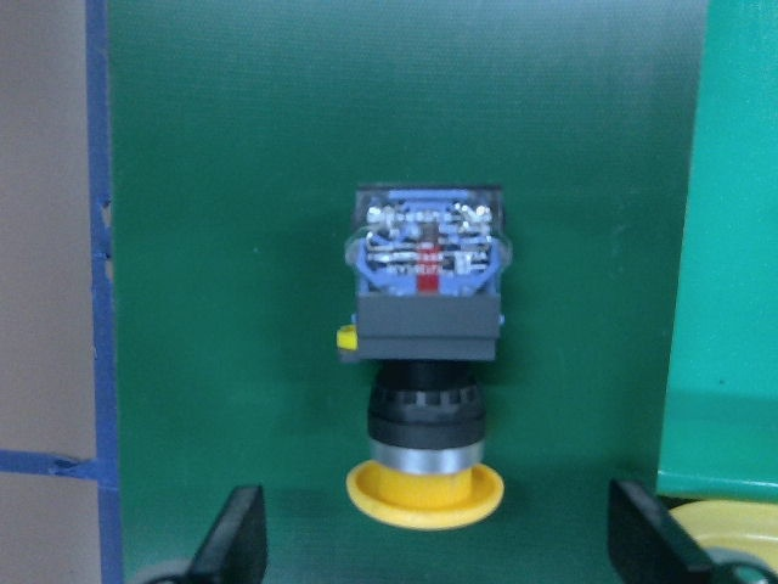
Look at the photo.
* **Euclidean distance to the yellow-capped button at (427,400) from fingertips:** 47 mm
